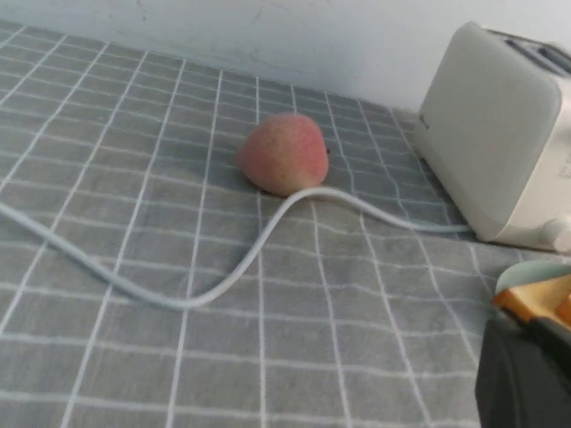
camera to the plate at x=527, y=273 distance pls
(Unit: centimetres)
44.9
Which one's nearer, the spot at pixel x=385, y=318 or the spot at pixel x=439, y=44?
spot at pixel x=385, y=318
In terms of distance from the camera, does the spot at pixel x=174, y=160 exceed the spot at pixel x=558, y=381?
Yes
As seen in the photo, which lies farther from the camera: the spot at pixel x=0, y=59 or the spot at pixel x=115, y=244?
spot at pixel x=0, y=59
So how far away from us is the spot at pixel x=53, y=334 in this picture, in centimetres?
29.0
